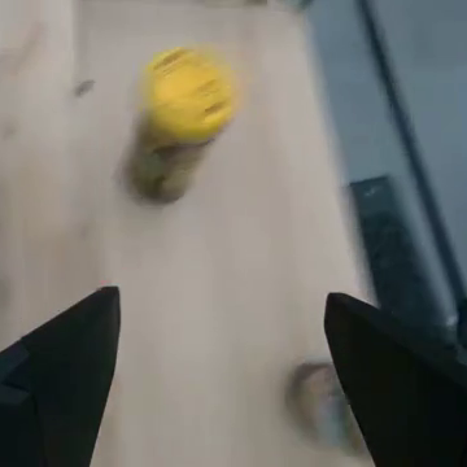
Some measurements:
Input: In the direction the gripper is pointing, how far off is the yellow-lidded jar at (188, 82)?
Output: For the fingertips to be even with the yellow-lidded jar at (188, 82), the arm must advance 0.123 metres.
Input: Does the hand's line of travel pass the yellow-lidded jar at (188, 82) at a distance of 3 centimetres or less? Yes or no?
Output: No
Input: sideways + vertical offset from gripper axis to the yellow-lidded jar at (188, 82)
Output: Aligning the claw with the yellow-lidded jar at (188, 82) in the tool frame takes 0.010 metres to the left and 0.055 metres up.
